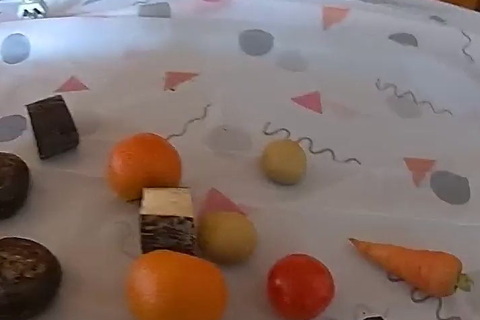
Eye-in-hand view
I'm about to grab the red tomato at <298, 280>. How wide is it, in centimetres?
2.9 cm
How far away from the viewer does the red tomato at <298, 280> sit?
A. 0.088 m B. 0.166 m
B
